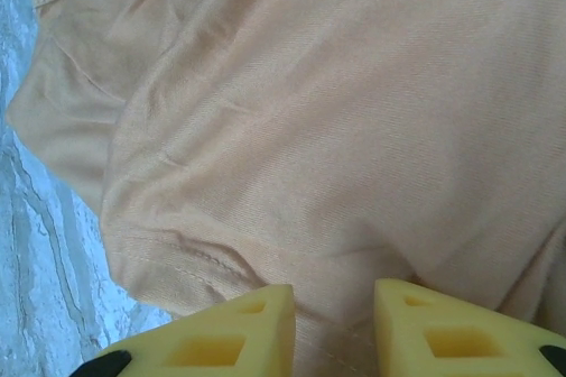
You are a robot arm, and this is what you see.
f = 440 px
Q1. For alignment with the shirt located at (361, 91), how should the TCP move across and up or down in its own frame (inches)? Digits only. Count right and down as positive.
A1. [0.3, -1.5]

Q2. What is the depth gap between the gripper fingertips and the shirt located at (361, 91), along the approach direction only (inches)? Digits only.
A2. 1.1

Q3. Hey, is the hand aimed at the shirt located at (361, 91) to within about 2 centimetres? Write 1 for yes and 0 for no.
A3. 0

